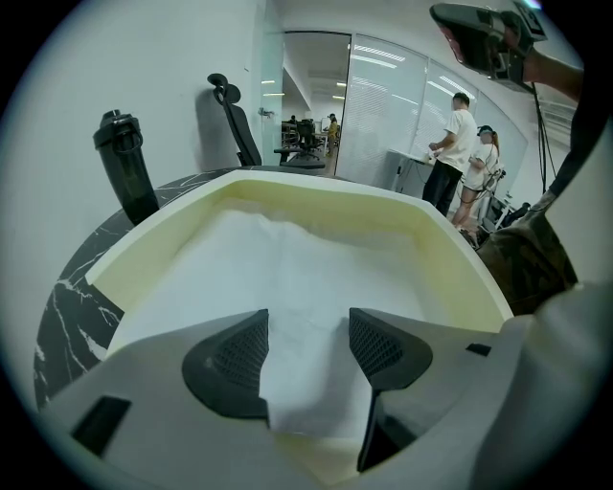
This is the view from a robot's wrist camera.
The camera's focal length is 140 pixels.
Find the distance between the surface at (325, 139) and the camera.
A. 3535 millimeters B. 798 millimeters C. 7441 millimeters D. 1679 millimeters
A.
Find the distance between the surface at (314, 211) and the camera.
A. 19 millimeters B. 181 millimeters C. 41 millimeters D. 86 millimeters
B.
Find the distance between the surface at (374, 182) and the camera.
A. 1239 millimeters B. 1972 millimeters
B.
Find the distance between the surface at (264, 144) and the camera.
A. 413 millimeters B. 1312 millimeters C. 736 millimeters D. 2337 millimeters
B.
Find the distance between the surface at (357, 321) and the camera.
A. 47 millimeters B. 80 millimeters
B.
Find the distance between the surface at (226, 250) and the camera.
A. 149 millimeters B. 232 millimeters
A.
